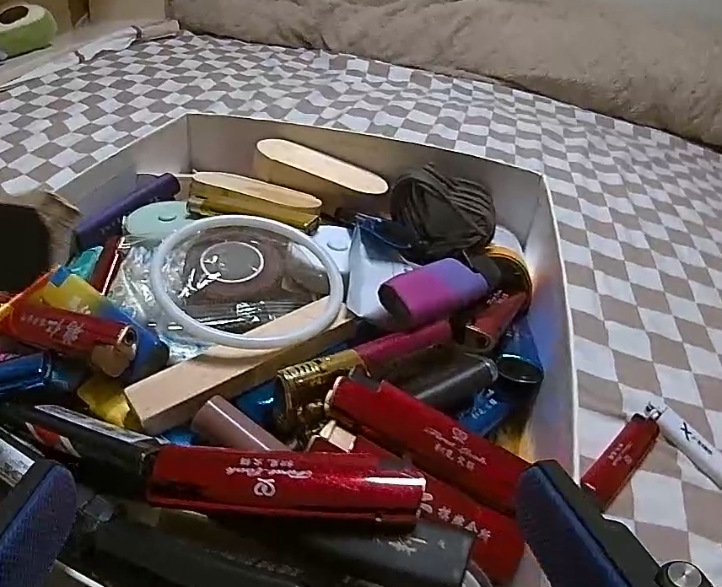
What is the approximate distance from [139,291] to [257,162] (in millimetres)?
138

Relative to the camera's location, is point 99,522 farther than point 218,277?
No

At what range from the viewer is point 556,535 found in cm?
9.2

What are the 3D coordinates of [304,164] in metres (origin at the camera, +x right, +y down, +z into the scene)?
(-0.035, -0.082, 0.325)

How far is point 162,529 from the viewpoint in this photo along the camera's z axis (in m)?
0.14

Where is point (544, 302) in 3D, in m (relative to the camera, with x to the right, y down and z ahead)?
(0.091, 0.004, 0.247)

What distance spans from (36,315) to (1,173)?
40.0 centimetres

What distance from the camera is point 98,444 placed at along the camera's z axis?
148 mm

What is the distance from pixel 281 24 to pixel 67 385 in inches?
38.82

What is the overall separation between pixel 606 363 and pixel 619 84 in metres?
0.74

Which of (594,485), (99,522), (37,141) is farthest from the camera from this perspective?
(37,141)

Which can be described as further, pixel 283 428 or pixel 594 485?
pixel 594 485

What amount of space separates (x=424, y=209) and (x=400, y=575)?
0.634 feet

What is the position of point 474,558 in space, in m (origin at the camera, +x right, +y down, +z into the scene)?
(0.039, 0.085, 0.151)

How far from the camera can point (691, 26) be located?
3.191 feet

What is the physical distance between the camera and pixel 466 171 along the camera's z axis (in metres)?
0.33

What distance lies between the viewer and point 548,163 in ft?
2.11

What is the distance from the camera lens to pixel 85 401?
17.8cm

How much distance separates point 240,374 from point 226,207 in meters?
0.12

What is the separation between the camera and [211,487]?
0.14 m

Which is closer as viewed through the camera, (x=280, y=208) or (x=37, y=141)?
(x=280, y=208)

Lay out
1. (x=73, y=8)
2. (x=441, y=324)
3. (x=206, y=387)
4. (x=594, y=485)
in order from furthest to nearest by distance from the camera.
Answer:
(x=73, y=8)
(x=594, y=485)
(x=441, y=324)
(x=206, y=387)

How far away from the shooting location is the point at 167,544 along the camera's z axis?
128 mm
